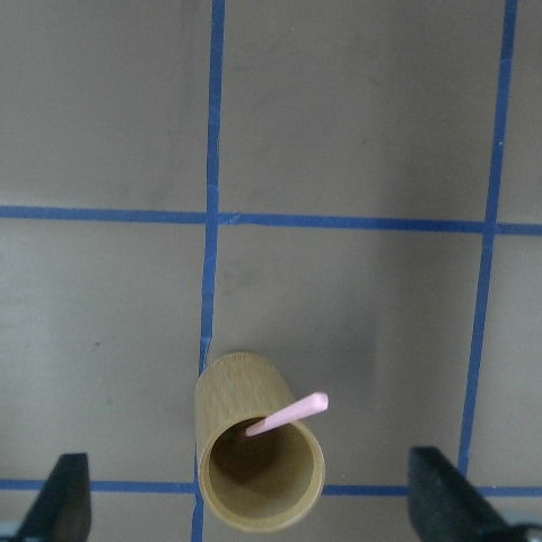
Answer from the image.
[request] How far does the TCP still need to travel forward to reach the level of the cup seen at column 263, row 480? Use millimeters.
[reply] 214 millimetres in the pointing direction.
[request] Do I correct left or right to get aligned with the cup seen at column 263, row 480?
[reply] That's right.
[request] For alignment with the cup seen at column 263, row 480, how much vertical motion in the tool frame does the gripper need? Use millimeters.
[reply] Nudge it 116 millimetres down.
